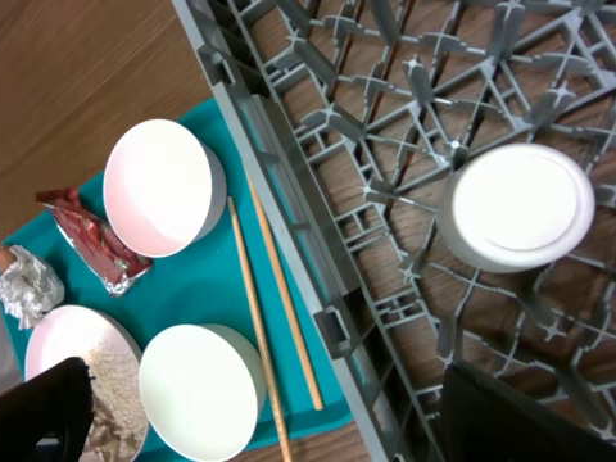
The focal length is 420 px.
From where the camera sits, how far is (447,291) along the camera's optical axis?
315 mm

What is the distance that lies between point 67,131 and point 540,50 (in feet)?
1.480

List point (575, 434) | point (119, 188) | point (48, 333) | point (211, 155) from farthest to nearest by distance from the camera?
point (48, 333)
point (119, 188)
point (211, 155)
point (575, 434)

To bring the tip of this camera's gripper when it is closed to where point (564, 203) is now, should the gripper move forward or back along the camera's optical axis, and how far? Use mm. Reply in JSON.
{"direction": "forward", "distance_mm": 101}

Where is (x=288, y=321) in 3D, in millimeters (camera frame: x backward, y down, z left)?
(-363, 79, 18)

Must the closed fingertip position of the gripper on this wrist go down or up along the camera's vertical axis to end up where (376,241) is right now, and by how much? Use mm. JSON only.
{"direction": "up", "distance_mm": 26}

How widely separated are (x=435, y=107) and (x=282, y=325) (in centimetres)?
21.3

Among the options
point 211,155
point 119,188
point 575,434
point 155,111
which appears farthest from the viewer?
point 155,111

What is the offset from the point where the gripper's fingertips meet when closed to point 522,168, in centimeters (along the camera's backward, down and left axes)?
(-10.5, -6.3, -10.7)

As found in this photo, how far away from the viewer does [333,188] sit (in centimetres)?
34.7

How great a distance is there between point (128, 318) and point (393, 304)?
273mm

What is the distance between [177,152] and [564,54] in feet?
0.938

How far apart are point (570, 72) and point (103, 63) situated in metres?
0.416

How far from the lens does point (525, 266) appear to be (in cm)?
20.1

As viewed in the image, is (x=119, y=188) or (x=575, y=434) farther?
(x=119, y=188)

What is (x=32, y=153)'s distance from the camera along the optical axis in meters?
0.465

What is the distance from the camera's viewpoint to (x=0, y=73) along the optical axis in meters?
0.478

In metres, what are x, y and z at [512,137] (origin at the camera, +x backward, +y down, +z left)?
(-0.290, -0.062, -0.135)

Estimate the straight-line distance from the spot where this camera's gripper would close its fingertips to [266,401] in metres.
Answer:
0.299

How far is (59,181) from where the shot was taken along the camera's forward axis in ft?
1.480

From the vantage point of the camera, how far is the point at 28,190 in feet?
1.540

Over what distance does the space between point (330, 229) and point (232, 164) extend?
118 mm

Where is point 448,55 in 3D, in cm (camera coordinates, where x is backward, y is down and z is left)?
(-30.4, -12.4, -9.8)

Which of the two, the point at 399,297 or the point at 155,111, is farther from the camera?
the point at 155,111

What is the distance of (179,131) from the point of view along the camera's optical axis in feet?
1.112

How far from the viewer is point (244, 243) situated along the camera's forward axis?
0.370 m

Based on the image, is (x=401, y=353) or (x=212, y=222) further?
(x=212, y=222)
